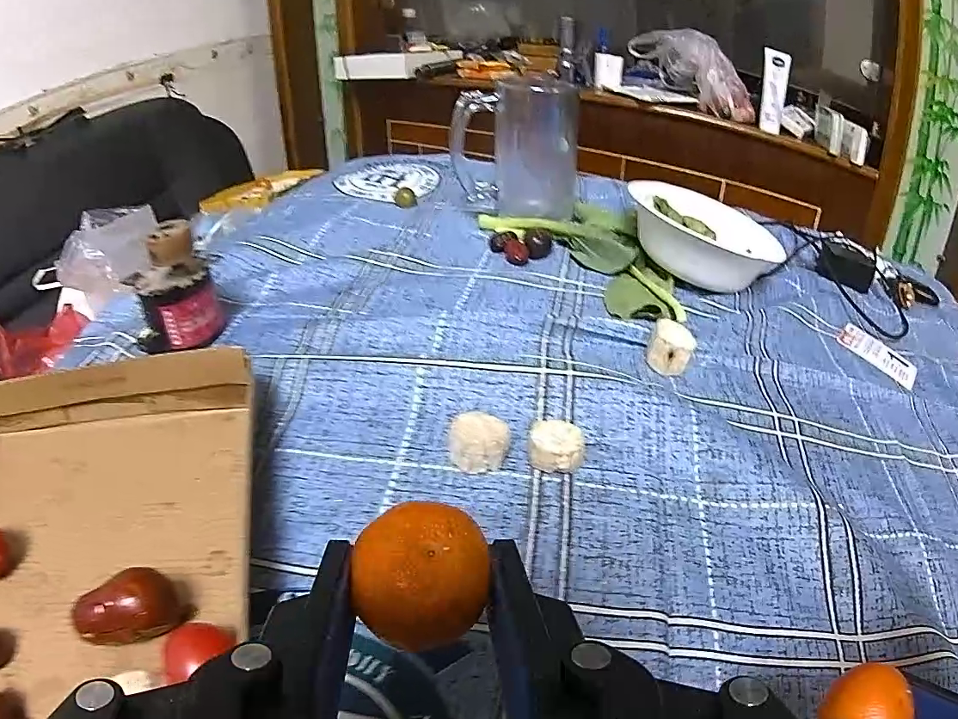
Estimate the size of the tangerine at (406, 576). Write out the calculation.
Real size: about 2.9 cm
Edge pixels: (350, 576), (489, 576)
Apparent size = 489 - 350 = 139 px
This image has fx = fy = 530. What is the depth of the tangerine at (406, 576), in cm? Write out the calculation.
Distance = focal length * real size / apparent size = 530 * 2.9 / 139 = 11.1 cm
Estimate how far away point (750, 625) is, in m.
0.186
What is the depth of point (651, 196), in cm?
42.3
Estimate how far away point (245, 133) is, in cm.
142.4
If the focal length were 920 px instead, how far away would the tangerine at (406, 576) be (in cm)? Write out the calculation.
Distance = focal length * real size / apparent size = 920 * 2.9 / 139 = 19.2 cm
